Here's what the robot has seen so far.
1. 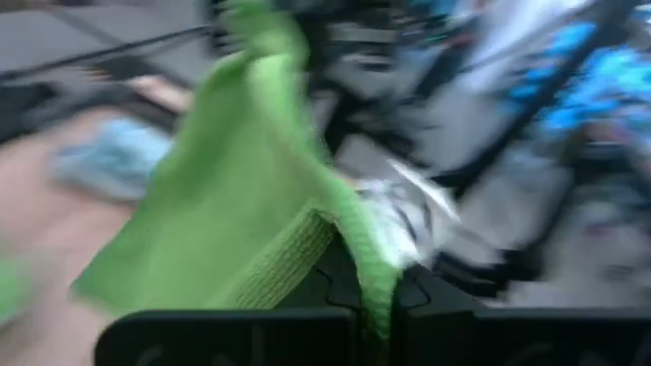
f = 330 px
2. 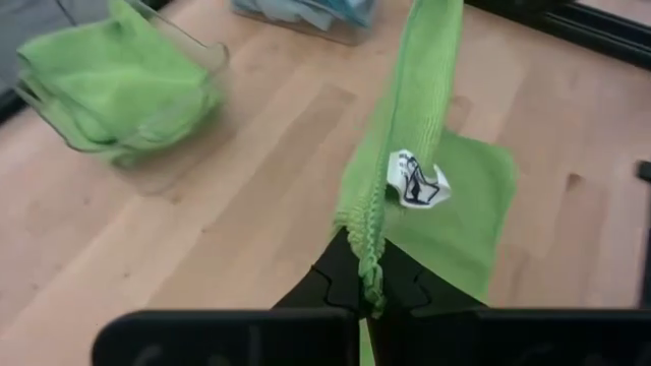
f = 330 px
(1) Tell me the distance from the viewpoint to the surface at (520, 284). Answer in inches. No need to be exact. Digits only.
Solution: 13
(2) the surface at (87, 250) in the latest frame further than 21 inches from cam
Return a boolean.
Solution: False
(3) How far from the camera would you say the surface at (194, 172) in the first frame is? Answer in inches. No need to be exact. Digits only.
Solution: 7
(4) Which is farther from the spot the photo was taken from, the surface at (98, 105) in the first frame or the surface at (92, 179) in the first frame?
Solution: surface at (98, 105) in the first frame
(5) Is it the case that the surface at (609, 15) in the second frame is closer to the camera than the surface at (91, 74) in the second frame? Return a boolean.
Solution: False
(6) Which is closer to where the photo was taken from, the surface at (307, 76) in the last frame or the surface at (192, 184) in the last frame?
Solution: surface at (192, 184) in the last frame
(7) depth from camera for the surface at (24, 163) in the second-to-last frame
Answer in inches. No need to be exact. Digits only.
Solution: 19
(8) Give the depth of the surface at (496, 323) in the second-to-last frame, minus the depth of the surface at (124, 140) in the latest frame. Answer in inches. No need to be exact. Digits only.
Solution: -12
